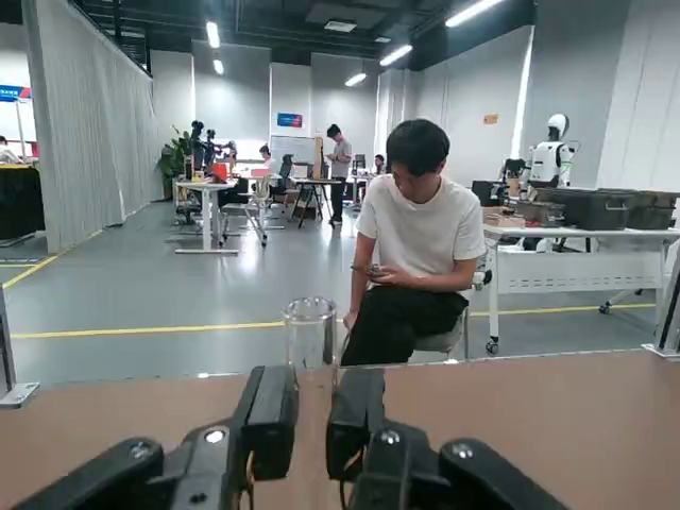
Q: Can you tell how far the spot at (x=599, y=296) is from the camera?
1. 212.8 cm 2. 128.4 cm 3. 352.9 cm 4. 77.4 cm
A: 3
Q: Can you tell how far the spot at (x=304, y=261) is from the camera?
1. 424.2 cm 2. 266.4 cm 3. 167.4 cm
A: 1
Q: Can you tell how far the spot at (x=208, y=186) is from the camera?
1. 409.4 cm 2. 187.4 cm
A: 1
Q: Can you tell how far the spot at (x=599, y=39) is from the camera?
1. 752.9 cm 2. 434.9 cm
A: 2
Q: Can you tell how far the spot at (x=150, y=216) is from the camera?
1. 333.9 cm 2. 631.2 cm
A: 2
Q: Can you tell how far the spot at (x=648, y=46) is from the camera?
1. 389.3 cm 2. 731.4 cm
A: 1
